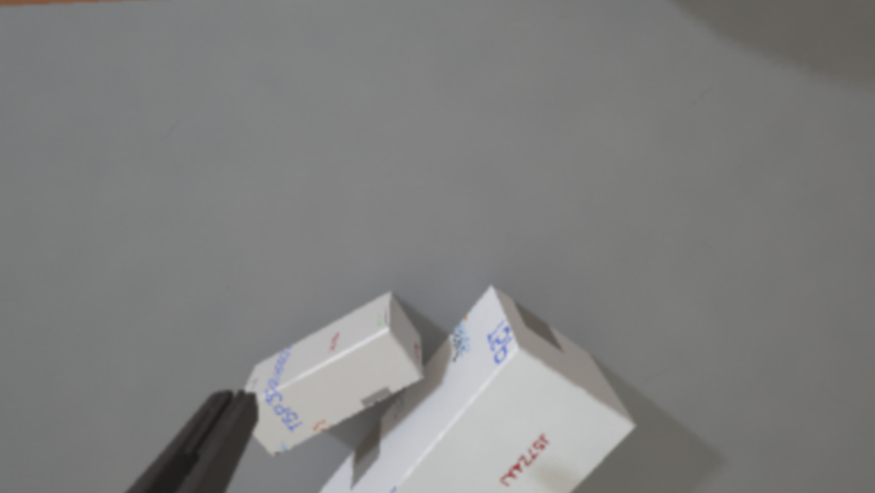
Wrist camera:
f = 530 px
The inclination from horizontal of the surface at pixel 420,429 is 90 deg.
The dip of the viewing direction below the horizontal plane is 71 deg.
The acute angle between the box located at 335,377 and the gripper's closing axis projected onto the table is 30 deg.
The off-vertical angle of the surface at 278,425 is 90 deg.
